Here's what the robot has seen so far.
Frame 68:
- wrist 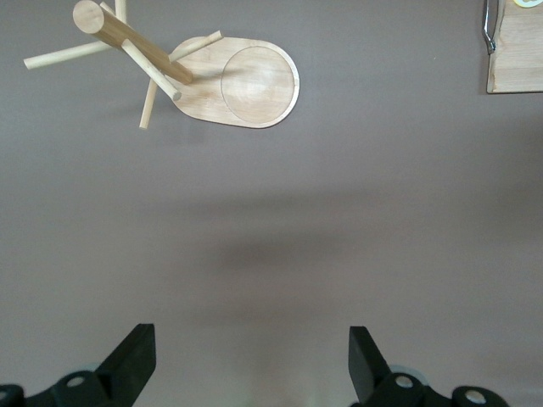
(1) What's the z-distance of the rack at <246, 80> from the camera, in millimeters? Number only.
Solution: 527
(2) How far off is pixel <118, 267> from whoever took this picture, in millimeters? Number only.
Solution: 607
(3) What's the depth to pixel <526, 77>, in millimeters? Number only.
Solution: 518
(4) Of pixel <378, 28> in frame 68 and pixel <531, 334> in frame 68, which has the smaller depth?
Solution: pixel <378, 28> in frame 68
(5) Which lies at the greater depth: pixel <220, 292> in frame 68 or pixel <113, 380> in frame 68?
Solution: pixel <220, 292> in frame 68
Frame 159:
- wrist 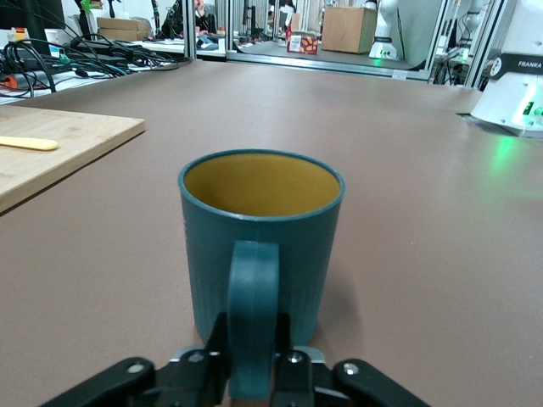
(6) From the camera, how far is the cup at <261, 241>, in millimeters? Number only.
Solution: 135
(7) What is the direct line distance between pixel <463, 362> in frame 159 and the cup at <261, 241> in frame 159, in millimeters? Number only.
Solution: 142
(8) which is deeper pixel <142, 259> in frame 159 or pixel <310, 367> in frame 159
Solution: pixel <142, 259> in frame 159
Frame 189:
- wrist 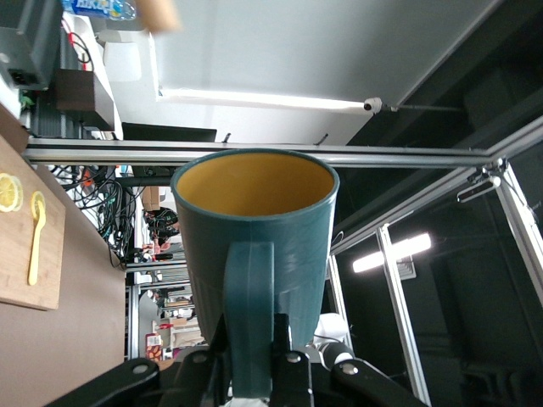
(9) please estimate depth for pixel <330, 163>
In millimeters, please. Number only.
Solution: 793
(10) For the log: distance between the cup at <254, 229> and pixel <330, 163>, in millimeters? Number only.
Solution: 703
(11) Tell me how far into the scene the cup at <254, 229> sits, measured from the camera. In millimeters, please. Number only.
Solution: 114
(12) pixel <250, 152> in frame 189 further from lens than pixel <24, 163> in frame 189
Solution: No
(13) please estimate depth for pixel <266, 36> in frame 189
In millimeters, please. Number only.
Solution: 2769
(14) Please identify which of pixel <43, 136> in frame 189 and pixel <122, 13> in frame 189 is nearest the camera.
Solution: pixel <43, 136> in frame 189
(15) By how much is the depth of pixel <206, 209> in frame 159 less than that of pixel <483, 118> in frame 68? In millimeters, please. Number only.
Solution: 409
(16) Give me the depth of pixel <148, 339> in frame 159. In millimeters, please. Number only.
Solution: 181
